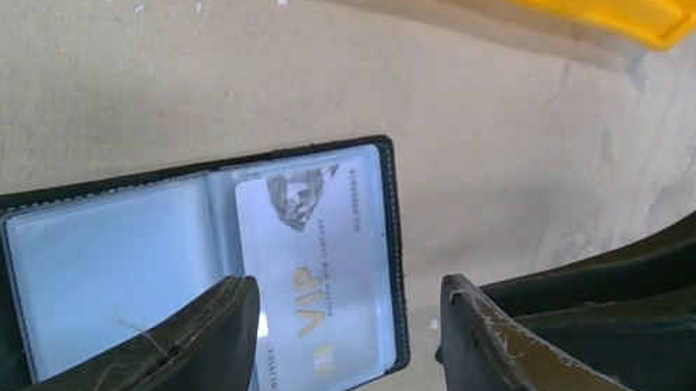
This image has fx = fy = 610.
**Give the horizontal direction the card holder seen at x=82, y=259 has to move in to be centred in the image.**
Right

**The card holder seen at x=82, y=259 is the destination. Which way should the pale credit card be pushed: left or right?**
Left

